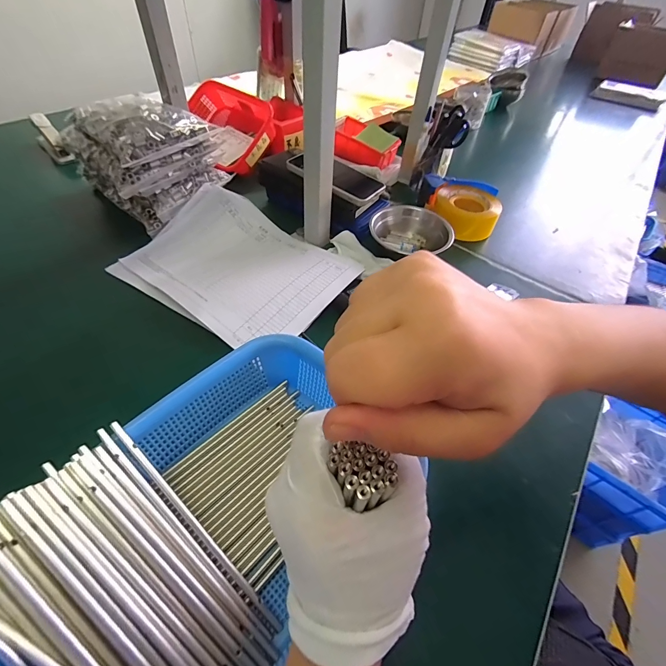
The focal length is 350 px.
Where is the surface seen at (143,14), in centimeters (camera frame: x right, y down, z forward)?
(-26.7, -45.3, 47.9)

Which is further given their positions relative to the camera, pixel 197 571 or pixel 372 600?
pixel 197 571

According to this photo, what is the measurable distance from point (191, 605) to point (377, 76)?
1440mm

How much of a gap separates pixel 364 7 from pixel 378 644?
2627 millimetres

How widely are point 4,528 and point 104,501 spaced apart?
53mm

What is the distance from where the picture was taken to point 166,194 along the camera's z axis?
53.2 cm

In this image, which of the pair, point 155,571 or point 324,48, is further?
point 324,48

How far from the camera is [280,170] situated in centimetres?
55.2

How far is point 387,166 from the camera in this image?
71.8 centimetres

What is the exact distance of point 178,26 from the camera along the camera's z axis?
1.346 metres

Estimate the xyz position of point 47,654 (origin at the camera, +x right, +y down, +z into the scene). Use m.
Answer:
(-0.168, 0.189, 0.224)

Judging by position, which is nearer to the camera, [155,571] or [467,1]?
[155,571]

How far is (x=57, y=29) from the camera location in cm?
121.7

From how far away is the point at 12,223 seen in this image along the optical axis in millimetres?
563

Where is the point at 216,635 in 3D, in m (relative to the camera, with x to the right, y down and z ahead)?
(-0.079, 0.206, 0.254)

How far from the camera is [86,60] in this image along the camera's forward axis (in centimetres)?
130.2

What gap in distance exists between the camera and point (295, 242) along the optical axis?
0.556 meters

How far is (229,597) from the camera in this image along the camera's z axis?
26.8cm

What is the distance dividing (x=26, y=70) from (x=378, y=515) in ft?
5.994

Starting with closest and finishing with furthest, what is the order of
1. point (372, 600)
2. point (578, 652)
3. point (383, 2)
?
point (372, 600) → point (578, 652) → point (383, 2)

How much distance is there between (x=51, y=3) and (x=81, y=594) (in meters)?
1.773

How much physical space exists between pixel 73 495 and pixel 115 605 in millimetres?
77

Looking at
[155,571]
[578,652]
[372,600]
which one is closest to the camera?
[372,600]
